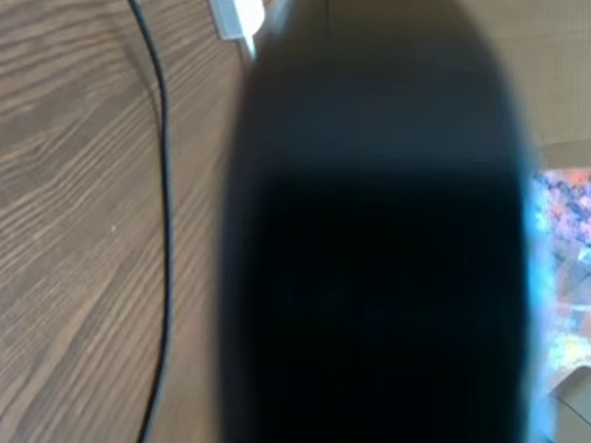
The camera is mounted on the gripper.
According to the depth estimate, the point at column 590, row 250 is 992 mm from the camera.
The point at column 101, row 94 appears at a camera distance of 397 mm.
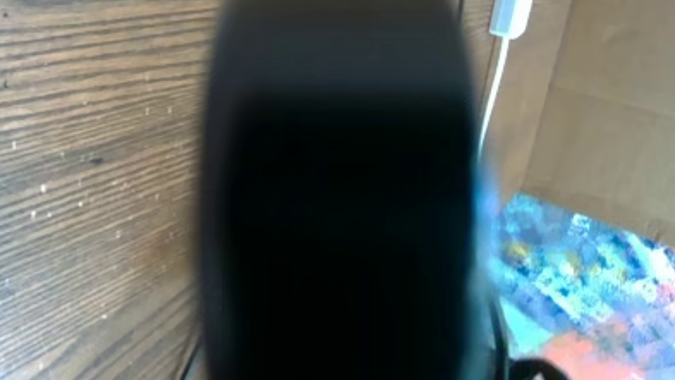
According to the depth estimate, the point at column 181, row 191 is 276 mm from the camera.
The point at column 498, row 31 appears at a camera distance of 579 mm.
